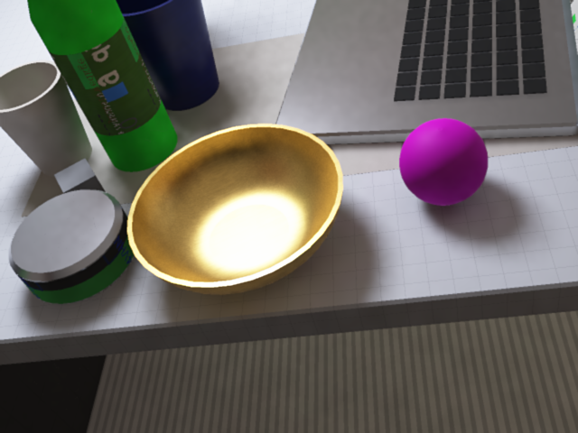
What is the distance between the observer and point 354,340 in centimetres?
110.6

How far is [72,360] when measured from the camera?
1090mm

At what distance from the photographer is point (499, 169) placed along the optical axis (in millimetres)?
451

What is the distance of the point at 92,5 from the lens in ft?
1.460

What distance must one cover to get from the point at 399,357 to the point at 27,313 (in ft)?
2.377

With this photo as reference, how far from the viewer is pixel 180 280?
390 mm

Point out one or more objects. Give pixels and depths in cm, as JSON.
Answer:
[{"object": "cup", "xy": [42, 117], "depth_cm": 51.2}, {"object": "bowl", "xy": [237, 208], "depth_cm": 47.7}]

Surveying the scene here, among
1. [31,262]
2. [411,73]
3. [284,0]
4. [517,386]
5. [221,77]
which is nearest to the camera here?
[31,262]

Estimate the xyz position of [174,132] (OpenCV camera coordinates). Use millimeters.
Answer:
(-97, -71, 554)

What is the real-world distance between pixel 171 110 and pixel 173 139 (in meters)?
0.052

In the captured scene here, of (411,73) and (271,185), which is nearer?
(271,185)

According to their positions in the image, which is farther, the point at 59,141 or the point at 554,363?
the point at 554,363

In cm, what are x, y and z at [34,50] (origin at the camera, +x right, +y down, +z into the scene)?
(-28.4, -18.5, 73.1)

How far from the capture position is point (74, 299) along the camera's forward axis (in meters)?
0.449

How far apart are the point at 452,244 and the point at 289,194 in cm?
12.3

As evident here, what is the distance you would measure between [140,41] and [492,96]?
10.94 inches

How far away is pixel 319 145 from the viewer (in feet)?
1.468

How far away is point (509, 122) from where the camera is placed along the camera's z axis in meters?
0.463
